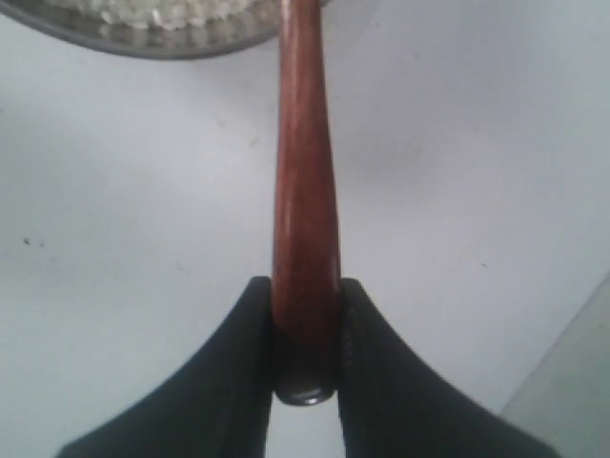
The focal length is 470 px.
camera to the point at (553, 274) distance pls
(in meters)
~0.341 m
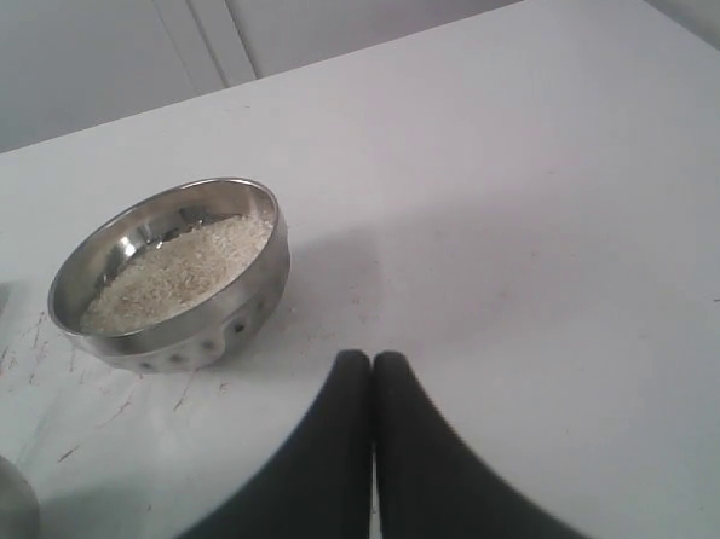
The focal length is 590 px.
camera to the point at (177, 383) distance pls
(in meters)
~0.354 m
